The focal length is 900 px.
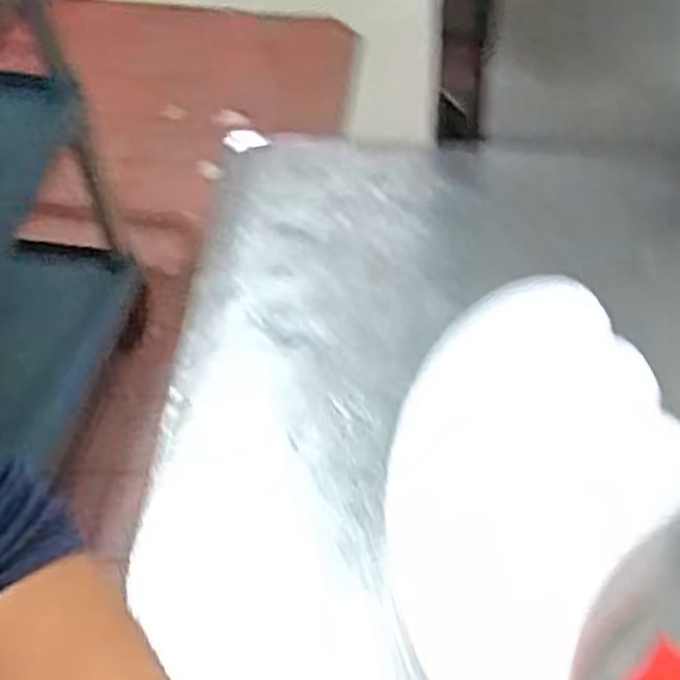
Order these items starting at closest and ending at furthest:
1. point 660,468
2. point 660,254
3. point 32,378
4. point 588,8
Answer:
point 660,468 < point 660,254 < point 588,8 < point 32,378

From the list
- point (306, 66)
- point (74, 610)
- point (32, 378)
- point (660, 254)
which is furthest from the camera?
point (306, 66)

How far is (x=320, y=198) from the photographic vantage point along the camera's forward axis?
2.739 feet

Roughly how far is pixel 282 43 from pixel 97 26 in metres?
0.44

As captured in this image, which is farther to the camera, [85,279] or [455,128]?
[85,279]

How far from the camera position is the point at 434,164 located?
0.86 metres

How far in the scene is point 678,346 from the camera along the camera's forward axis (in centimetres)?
77.0

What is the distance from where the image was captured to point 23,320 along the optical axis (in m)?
1.61

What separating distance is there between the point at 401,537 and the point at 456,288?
257mm

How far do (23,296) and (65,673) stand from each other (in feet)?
4.43

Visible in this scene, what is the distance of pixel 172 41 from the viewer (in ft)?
7.53

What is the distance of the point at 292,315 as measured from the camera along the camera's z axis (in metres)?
0.74

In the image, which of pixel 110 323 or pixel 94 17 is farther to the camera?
pixel 94 17

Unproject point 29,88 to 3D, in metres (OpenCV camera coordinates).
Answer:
(-0.439, -0.362, 1.359)

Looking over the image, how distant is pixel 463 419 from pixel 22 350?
1.22 meters

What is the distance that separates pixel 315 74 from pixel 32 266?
0.95m

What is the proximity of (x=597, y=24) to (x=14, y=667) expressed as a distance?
81.4 cm

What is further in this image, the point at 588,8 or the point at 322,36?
the point at 322,36

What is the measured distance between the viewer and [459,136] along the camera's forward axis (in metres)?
0.87

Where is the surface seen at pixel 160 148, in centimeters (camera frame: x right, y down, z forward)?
(-40.4, -44.2, 213.1)

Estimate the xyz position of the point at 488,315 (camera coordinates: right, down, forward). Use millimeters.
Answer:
(97, -16, 576)

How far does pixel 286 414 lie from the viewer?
2.251ft

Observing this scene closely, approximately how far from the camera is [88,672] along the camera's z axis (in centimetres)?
34.0
